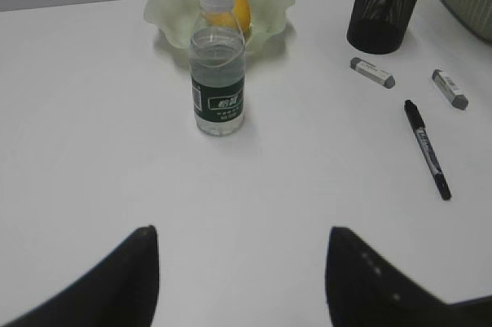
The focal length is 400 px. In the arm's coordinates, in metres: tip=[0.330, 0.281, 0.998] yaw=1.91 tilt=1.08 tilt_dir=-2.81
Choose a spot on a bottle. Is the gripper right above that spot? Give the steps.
Bottle: pixel (217, 48)
Where the gripper would land: below the picture
Error right in the picture ≈ -0.018 m
Error up in the picture ≈ 0.269 m
Picture right, in the arm's axes = (cos(yaw), sin(yaw)) = (cos(1.91), sin(1.91)) = (-0.333, 0.943)
Picture up, in the arm's axes = (-sin(yaw), cos(yaw)) = (-0.943, -0.333)
Move = error right * picture right + error up * picture up = -0.018 * (-0.333, 0.943) + 0.269 * (-0.943, -0.333) = (-0.248, -0.107) m
Goal = tip + move = (0.330, 0.281) + (-0.248, -0.107) = (0.082, 0.174) m
Length of the move = sqrt((-0.248)^2 + (-0.107)^2) = 0.270 m
Lined up (within 0.02 m)? 0.270 >= 0.02, so no
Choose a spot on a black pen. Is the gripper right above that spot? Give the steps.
Black pen: pixel (414, 115)
Where the gripper would land: below the picture
Error right in the picture ≈ 0.211 m
Error up in the picture ≈ 0.285 m
Picture right, in the arm's axes = (cos(yaw), sin(yaw)) = (cos(1.91), sin(1.91)) = (-0.333, 0.943)
Picture up, in the arm's axes = (-sin(yaw), cos(yaw)) = (-0.943, -0.333)
Move = error right * picture right + error up * picture up = 0.211 * (-0.333, 0.943) + 0.285 * (-0.943, -0.333) = (-0.339, 0.104) m
Goal = tip + move = (0.330, 0.281) + (-0.339, 0.104) = (-0.009, 0.385) m
Length of the move = sqrt((-0.339)^2 + 0.104^2) = 0.355 m
Lined up (within 0.02 m)? 0.355 >= 0.02, so no
